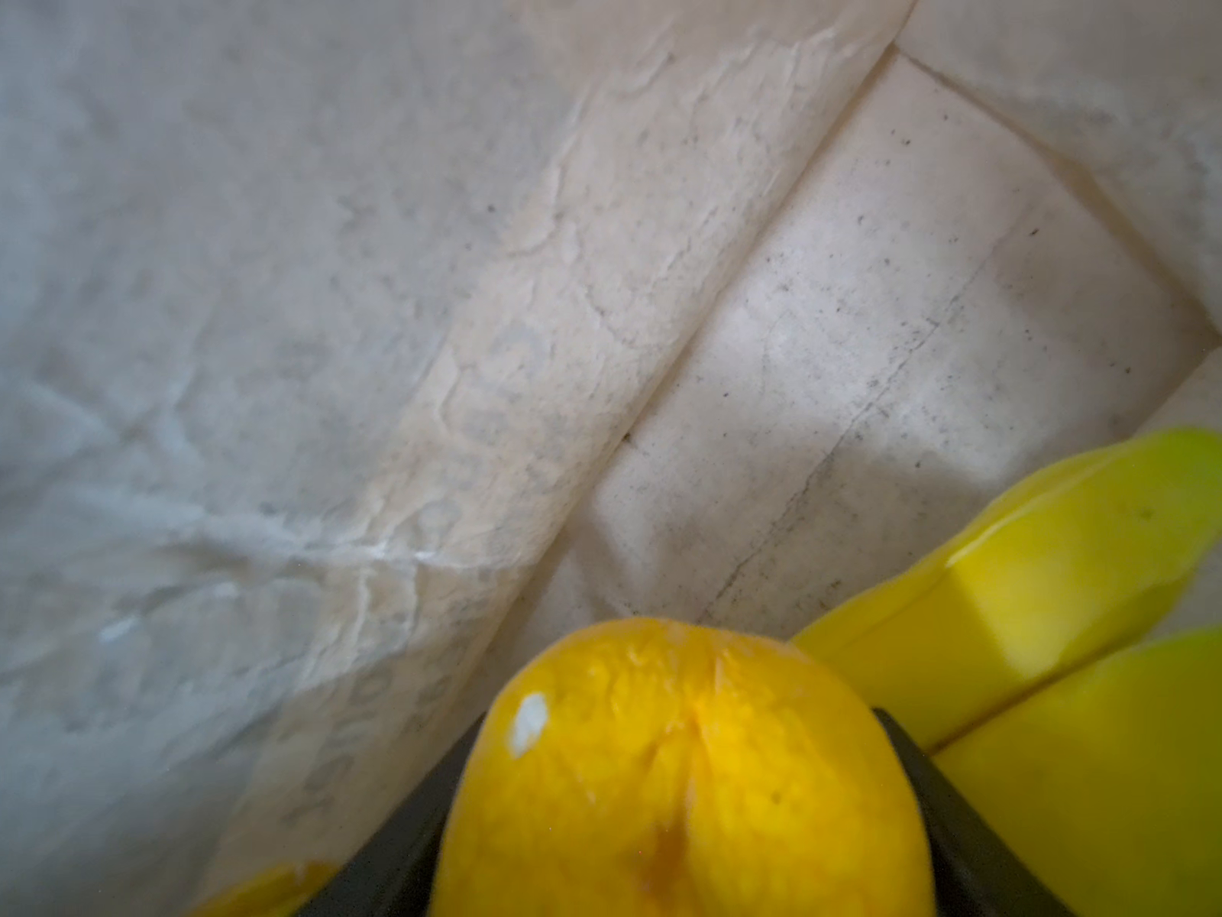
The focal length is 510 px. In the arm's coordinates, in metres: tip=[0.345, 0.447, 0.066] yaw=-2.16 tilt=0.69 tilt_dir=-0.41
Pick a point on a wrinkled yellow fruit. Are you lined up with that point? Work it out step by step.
Wrinkled yellow fruit: at (685, 775)
Spot straight below the gripper: (680, 739)
Offset right in the picture ≈ 0.006 m
Offset up in the picture ≈ 0.006 m (measured parallel to the ground, though from here the point appears below the landing spot)
Picture right, in the arm's axes = (cos(yaw), sin(yaw)) = (cos(-2.16), sin(-2.16)) = (-0.556, -0.831)
Picture up, in the arm's axes = (-sin(yaw), cos(yaw)) = (0.831, -0.556)
Move = offset right × picture right + offset up × picture up = 0.006 × (-0.556, -0.831) + 0.006 × (0.831, -0.556) = (0.002, -0.008) m
Goal = tip + move = (0.345, 0.447) + (0.002, -0.008) = (0.347, 0.439) m
Distance to move = √(0.002² + (-0.008)²) = 0.008 m
Lined up (within 0.02 m)? 0.008 < 0.02, so yes
